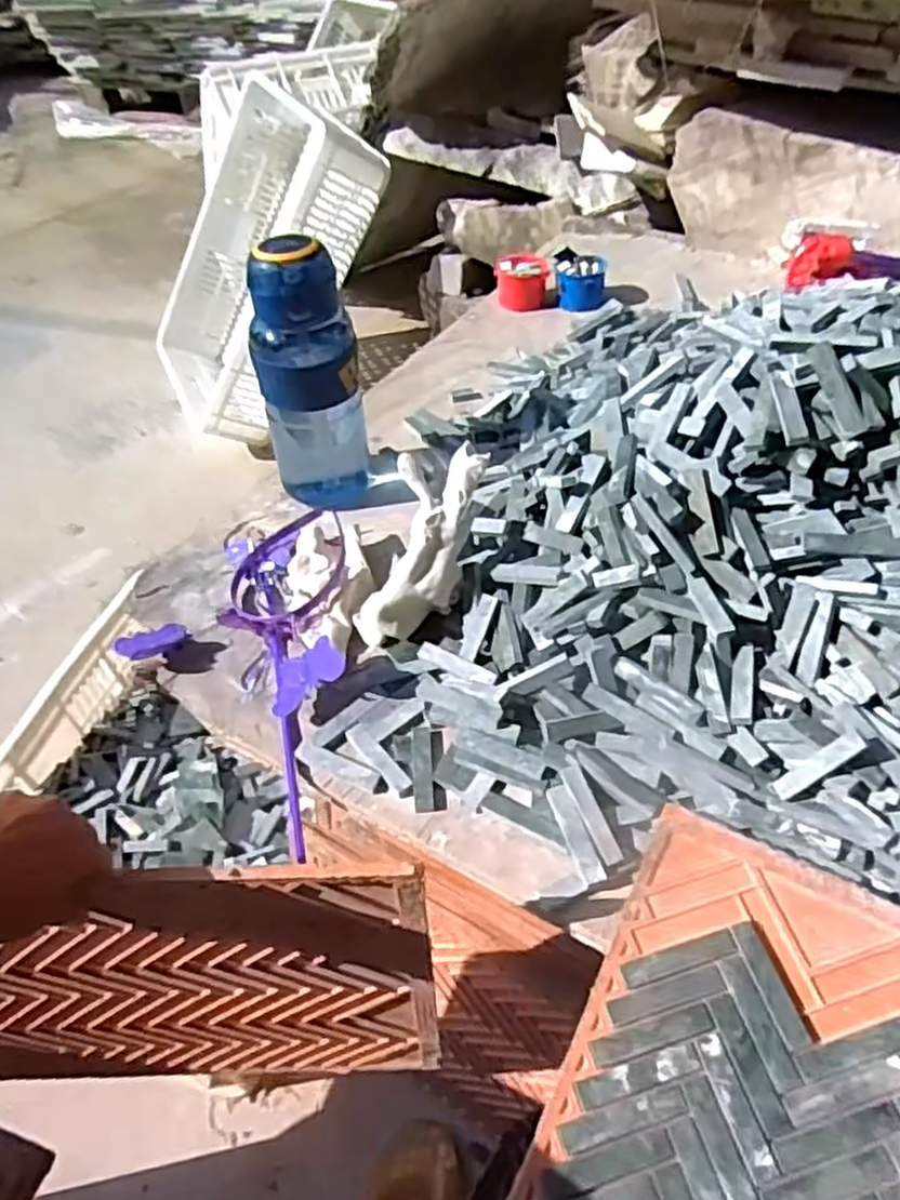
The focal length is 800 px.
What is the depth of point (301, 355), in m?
0.66
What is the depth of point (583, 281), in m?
0.99
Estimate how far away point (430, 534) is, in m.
0.58
